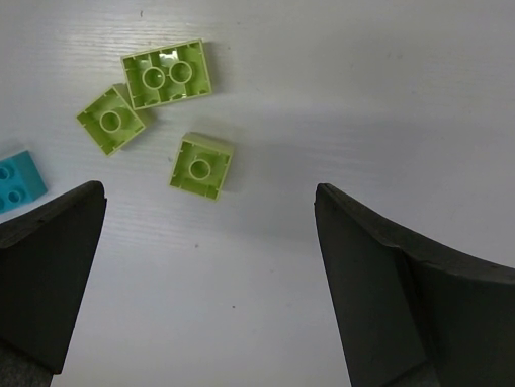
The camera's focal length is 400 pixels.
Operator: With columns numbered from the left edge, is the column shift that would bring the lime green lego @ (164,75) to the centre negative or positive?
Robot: positive
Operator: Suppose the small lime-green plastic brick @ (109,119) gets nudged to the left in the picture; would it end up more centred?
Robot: no
